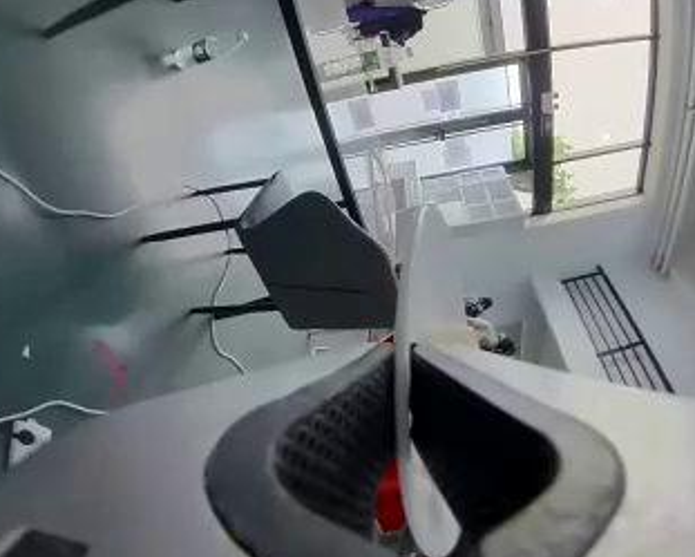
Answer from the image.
<question>Okay, point (137,63) versus point (436,36): which one's closer to the camera?</question>
<answer>point (137,63)</answer>
<question>If I drew a straight line from point (443,144) to point (436,36), how long would it be? I need it in meters.</question>
<answer>1.49</answer>
<question>Can you measure point (137,63) to point (264,323)? I need it in meters.</question>
<answer>1.33</answer>
<question>does point (137,10) sit further than 2.2 metres away from the lens</question>
<answer>No.</answer>
<question>Estimate the extra distance from the camera to point (443,144) compared with point (338,88). I need it in meters.</question>
<answer>3.40</answer>
<question>Taking depth into account, what's the distance between point (338,88) and point (137,10)? I need it in meters.</question>
<answer>0.92</answer>
<question>Point (264,323) and point (515,16): which one is nearer to the camera?</question>
<answer>point (264,323)</answer>
